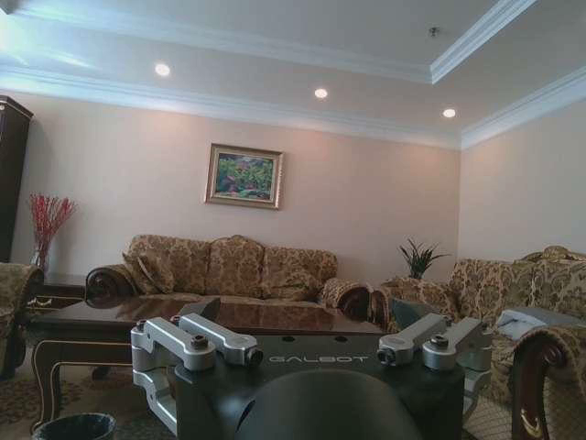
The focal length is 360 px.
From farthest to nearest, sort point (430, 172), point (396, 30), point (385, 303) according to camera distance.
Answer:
point (430, 172) → point (396, 30) → point (385, 303)

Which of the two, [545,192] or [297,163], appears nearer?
[545,192]

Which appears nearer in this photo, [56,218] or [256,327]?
[256,327]

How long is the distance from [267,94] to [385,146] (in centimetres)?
149.7

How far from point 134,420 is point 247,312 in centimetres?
79.1

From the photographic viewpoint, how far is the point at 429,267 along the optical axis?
4.130m

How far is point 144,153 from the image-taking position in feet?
12.201

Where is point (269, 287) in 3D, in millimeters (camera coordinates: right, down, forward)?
(-180, 613, 3397)

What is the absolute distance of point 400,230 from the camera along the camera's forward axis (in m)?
4.115

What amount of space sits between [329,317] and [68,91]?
3468 mm

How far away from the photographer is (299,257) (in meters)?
3.579

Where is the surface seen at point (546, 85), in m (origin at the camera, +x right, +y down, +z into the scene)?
(2.257, -1.200, 3.110)

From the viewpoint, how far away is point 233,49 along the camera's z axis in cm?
294.5

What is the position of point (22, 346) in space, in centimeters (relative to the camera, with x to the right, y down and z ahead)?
(-159.7, 74.7, 213.0)

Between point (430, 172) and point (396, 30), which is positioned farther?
point (430, 172)

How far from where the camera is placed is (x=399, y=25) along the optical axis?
2661 mm

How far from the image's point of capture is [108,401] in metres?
1.921

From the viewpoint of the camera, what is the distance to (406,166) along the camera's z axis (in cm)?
421.4

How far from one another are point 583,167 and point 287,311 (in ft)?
8.446

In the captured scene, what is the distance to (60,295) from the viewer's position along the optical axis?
8.995 feet

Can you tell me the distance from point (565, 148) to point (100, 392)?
3.871m

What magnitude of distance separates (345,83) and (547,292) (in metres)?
2.366

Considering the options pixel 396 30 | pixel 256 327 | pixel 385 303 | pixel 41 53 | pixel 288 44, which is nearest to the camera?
pixel 256 327
